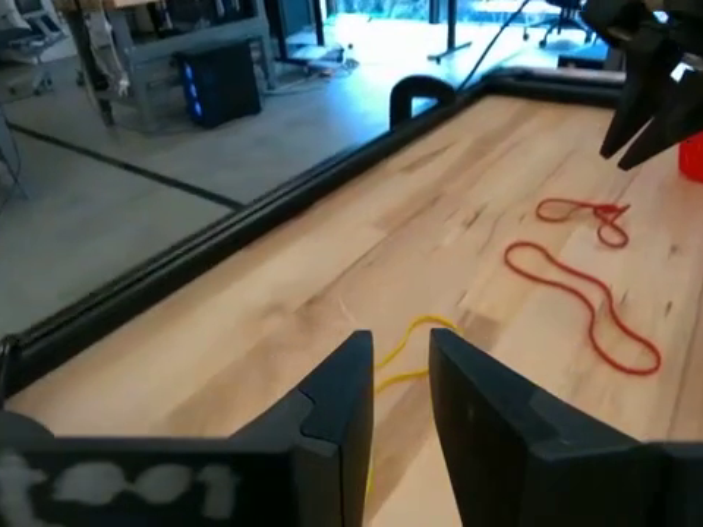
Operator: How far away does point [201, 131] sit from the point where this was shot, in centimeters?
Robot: That's 332.7 cm.
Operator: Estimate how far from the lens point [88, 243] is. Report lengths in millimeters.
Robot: Point [88, 243] sits about 2166 mm away.
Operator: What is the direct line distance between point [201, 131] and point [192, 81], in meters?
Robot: Somewhere around 0.325 m.
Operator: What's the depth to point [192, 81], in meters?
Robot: 3.212 m from the camera.
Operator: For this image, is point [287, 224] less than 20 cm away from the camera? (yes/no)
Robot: No
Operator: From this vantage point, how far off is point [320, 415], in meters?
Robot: Its depth is about 0.067 m.
